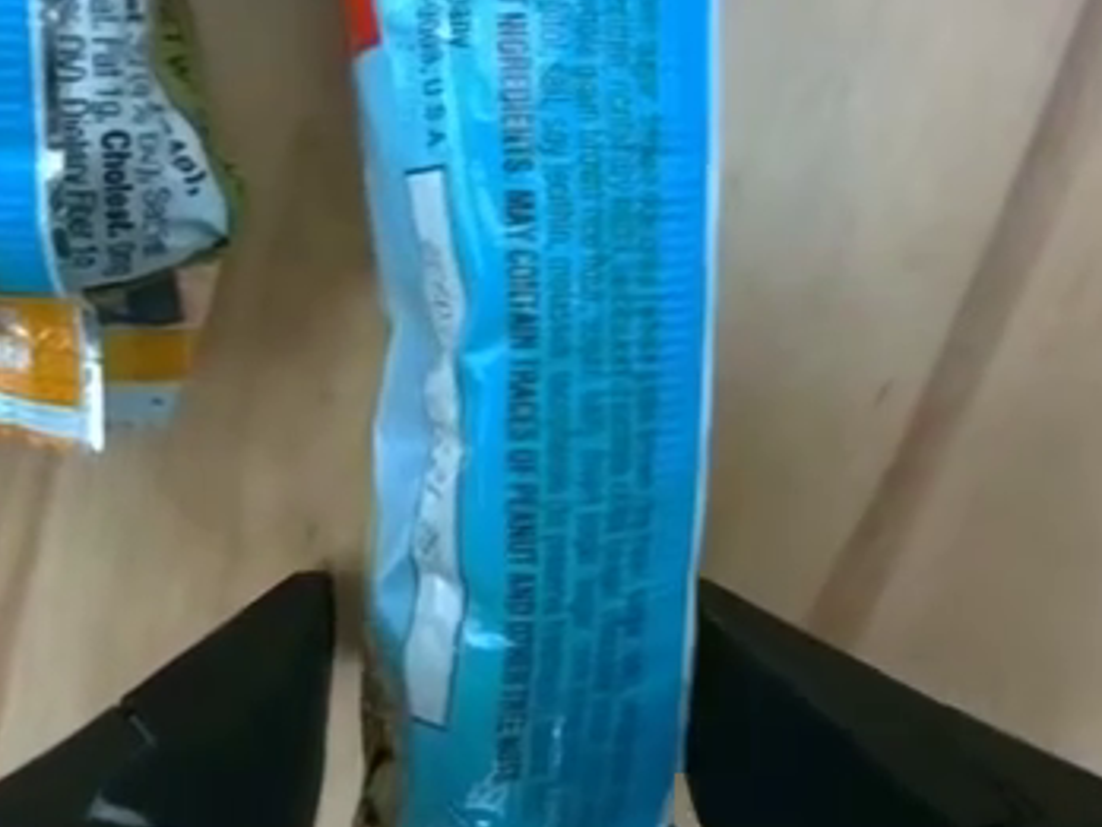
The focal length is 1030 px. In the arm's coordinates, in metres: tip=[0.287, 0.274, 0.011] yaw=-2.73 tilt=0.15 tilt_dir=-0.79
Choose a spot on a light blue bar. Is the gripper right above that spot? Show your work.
Light blue bar: pixel (539, 365)
Spot straight below the gripper: (499, 620)
Error right in the picture ≈ 0.002 m
Error up in the picture ≈ 0.031 m
Picture right, in the arm's axes = (cos(yaw), sin(yaw)) = (cos(-2.73), sin(-2.73)) = (-0.916, -0.400)
Picture up, in the arm's axes = (-sin(yaw), cos(yaw)) = (0.400, -0.916)
Move = error right × picture right + error up × picture up = 0.002 × (-0.916, -0.400) + 0.031 × (0.400, -0.916) = (0.011, -0.029) m
Target = tip + move = (0.287, 0.274) + (0.011, -0.029) = (0.298, 0.245) m
Distance to move = √(0.011² + (-0.029)²) = 0.031 m
Lined up (within 0.02 m)? 0.031 ≥ 0.02, so no
